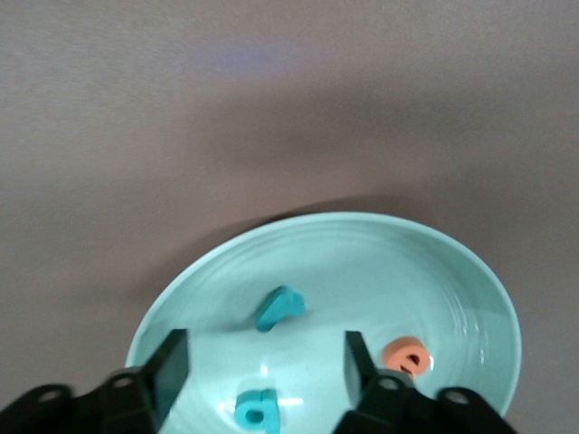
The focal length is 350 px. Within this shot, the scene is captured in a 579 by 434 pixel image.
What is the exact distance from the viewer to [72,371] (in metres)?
0.19

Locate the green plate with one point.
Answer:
[470, 271]

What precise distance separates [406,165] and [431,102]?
3.0 cm

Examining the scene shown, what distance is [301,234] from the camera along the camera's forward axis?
6.57 inches

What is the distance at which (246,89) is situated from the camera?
0.15 m

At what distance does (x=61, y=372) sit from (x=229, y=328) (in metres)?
0.10

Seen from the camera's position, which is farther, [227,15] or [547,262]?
[547,262]

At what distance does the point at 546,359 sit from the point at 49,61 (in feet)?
1.03

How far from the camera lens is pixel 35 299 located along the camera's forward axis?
6.90 inches

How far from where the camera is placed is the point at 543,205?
0.603 feet

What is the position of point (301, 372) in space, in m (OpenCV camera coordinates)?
(0.006, 0.089, 0.200)

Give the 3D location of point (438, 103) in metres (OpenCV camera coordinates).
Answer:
(0.068, -0.053, 0.161)

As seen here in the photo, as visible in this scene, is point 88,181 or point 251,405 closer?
point 88,181

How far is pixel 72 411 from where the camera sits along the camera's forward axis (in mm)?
104

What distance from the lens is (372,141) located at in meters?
0.16

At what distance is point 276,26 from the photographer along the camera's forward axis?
14.4 cm

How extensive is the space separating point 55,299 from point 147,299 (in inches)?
1.78
